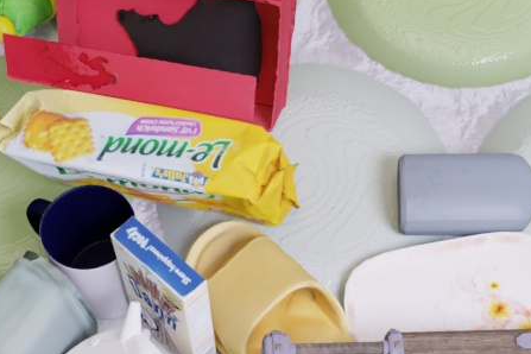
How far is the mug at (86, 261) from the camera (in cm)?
92.1
